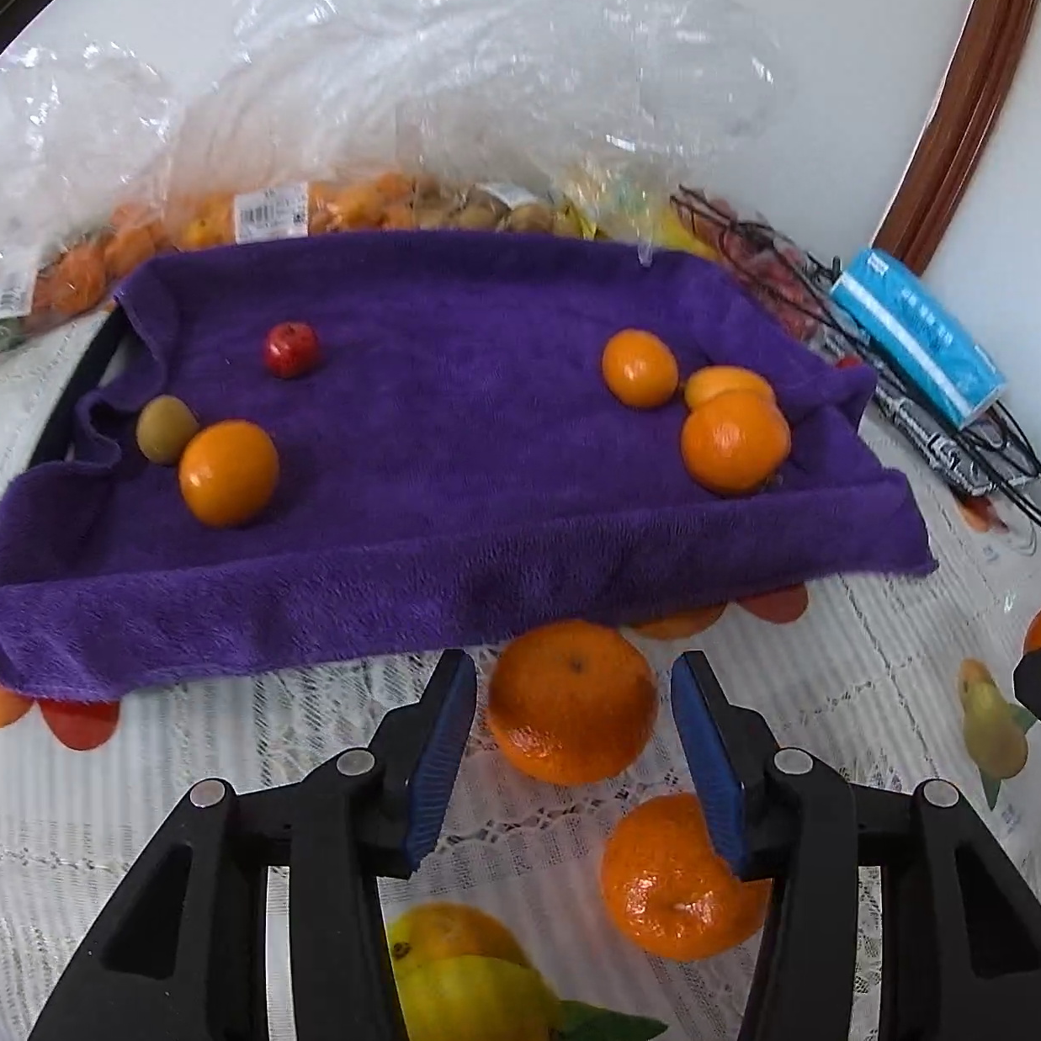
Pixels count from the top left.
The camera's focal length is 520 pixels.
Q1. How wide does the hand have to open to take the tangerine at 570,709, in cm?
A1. approximately 4 centimetres

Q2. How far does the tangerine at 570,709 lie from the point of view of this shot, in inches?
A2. approximately 4 inches

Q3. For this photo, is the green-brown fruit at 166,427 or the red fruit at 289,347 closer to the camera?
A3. the green-brown fruit

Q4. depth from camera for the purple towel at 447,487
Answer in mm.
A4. approximately 173 millimetres

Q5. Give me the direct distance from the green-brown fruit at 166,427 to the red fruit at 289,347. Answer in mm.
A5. approximately 62 millimetres

